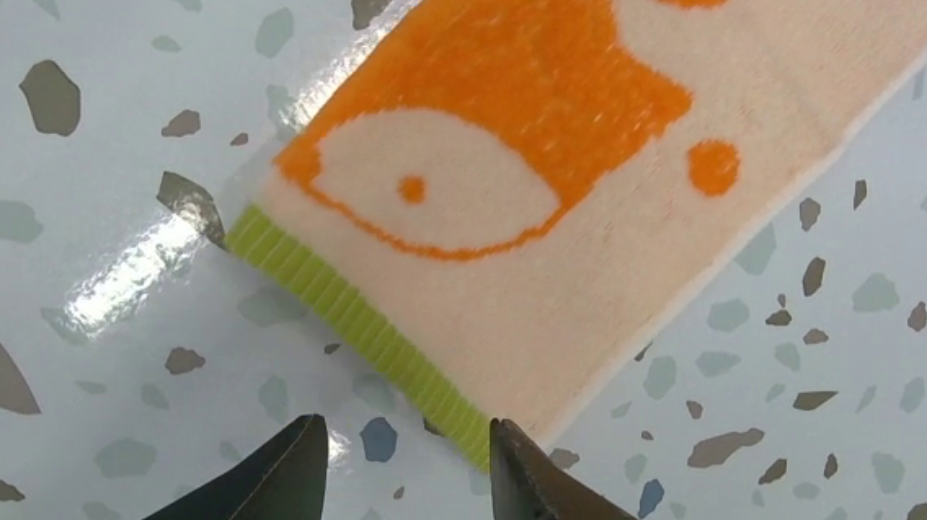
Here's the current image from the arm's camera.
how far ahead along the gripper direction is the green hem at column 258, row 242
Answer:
6.0 centimeters
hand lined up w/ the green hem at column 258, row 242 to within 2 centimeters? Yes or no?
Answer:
no
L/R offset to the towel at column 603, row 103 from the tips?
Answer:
right by 5.7 centimeters
